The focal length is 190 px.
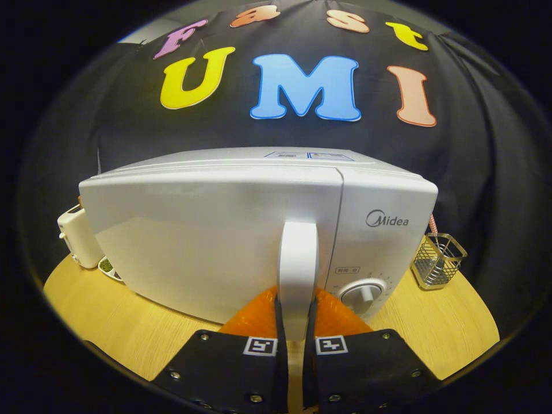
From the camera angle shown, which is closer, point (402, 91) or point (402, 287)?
point (402, 287)

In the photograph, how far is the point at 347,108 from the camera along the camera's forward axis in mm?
449

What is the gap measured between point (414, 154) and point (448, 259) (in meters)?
0.40

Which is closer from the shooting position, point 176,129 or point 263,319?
point 263,319

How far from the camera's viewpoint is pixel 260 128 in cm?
51.9

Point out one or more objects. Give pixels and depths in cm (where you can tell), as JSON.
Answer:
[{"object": "small gold wire-mesh holder", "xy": [437, 259]}, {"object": "glossy white boxy microwave", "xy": [245, 230], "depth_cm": 11.9}, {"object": "round light-wood table", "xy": [112, 328]}, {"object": "cream-coloured toaster", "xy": [75, 235]}, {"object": "tall white vertical door handle", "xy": [297, 270], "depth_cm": 9.7}]

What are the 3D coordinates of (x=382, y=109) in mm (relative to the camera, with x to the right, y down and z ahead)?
(306, -344, 426)

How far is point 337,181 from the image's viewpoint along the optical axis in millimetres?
101

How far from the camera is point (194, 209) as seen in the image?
11.9 centimetres

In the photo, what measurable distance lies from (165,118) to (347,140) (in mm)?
644

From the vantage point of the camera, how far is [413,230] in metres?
0.10

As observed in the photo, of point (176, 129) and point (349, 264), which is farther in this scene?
point (176, 129)

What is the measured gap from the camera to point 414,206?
98 mm

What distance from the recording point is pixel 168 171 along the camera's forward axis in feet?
0.40

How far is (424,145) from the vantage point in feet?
1.41

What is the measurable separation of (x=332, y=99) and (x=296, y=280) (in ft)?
1.83

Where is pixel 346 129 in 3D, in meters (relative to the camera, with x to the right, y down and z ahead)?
(0.196, -0.262, 0.474)

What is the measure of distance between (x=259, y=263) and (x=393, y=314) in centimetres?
27.3
